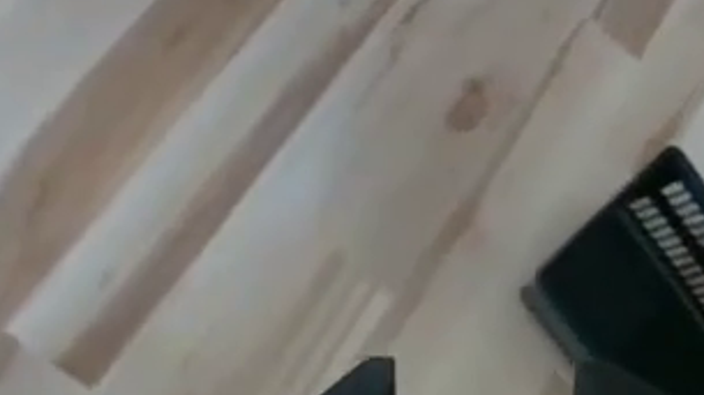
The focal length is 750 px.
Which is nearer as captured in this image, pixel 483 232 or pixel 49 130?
pixel 49 130

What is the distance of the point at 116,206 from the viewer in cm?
35.1

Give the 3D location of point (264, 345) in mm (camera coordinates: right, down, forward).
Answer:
(-41, 70, 354)

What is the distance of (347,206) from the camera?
14.91 inches

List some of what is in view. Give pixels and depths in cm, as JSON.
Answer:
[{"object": "black basket", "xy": [700, 294], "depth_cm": 40.6}]

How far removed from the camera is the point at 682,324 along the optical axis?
0.412 m

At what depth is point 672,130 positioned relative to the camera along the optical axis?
44.1cm

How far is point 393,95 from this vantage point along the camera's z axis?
398 mm

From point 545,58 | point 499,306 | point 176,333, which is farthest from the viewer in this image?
point 545,58

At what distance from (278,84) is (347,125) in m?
0.040

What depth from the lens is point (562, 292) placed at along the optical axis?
1.300 feet

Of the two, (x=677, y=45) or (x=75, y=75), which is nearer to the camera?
(x=75, y=75)

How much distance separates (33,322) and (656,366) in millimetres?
319

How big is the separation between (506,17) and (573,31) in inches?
1.71

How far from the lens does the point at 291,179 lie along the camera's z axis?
0.374m

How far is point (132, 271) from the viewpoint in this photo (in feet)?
1.139

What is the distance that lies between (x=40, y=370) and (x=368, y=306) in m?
0.149

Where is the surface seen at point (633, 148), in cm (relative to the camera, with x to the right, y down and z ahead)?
(16.6, -2.9, 43.0)
